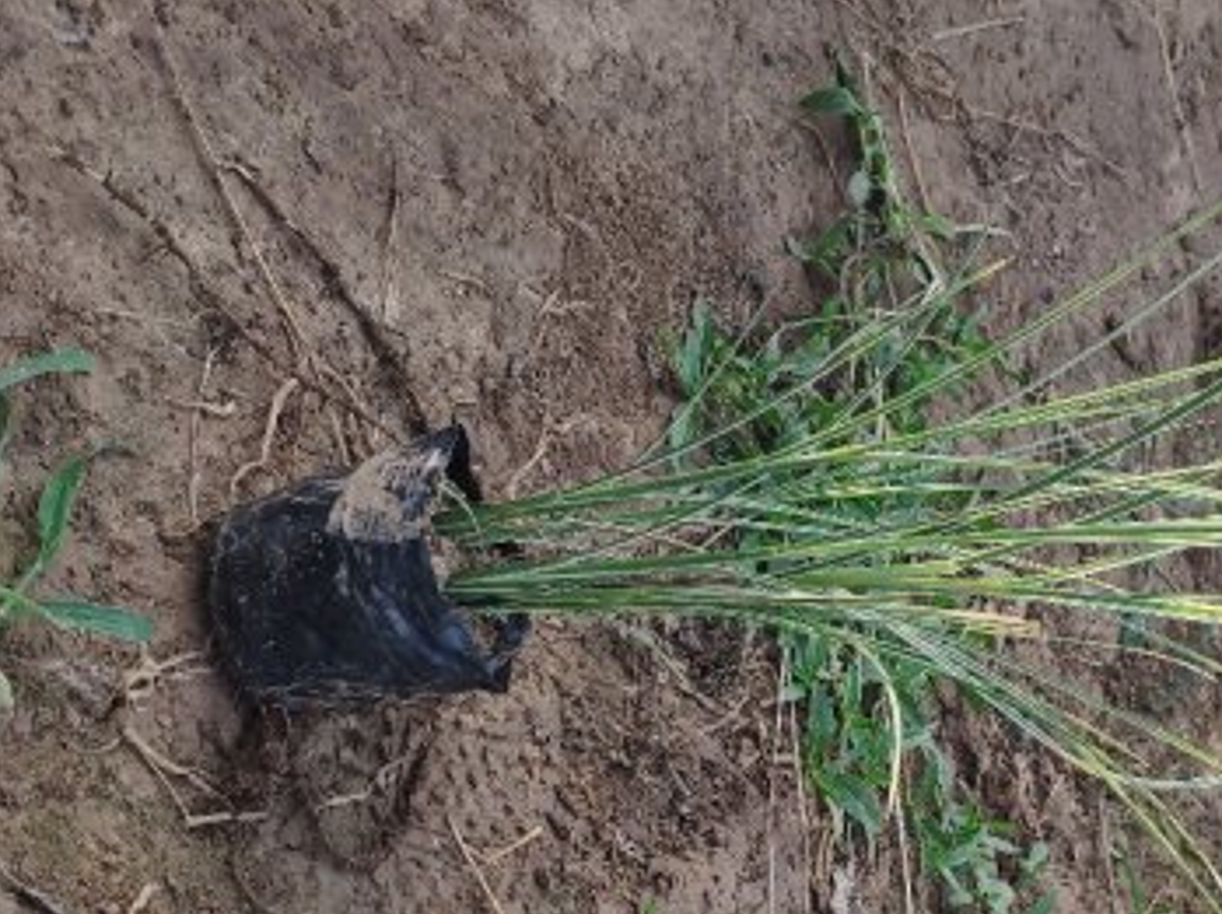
[request] Find the distance between the black plastic wrapping at (351, 590) and the camera. Report lengths in mm.
[reply] 885 mm
[request] Find the distance between point (663, 768) and the camera. Report lengths in mm.
[reply] 1115 mm
[request] Find the distance between point (968, 803) and the camera. Report lengths in mm.
[reply] 1282 mm
[request] Find the distance between point (540, 267) and the camera. Report lengths in mm.
[reply] 1092 mm
[request] Find the distance between point (488, 183) and the camera. Report lengths in mm.
[reply] 1076 mm
